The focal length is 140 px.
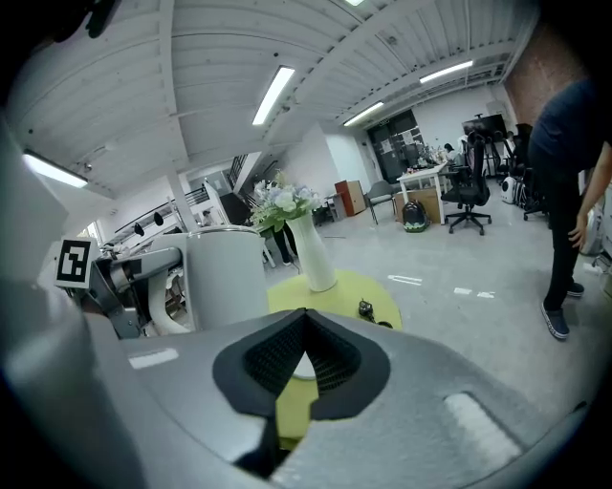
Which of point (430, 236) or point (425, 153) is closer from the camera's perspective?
point (430, 236)

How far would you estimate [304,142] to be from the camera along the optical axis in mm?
3849

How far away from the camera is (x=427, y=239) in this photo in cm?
146.3

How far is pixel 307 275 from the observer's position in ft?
1.371

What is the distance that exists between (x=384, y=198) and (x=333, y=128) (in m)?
2.698

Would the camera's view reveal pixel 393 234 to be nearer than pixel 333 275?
No

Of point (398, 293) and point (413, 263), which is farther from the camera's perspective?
point (413, 263)

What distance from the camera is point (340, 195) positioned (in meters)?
3.740

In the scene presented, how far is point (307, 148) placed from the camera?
388.5cm

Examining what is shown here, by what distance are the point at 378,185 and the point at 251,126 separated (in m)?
2.889

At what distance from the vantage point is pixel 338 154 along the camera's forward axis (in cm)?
356.1

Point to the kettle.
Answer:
(226,276)

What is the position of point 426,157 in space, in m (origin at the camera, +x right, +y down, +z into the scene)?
(2.233, -1.573, 2.019)

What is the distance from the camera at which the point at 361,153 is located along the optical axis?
405.5 cm

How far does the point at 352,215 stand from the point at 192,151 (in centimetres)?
414.8

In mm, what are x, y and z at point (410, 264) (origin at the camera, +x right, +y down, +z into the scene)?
(1038, 233, 1253)

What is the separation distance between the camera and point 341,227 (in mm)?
3196

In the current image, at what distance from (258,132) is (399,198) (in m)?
3.370
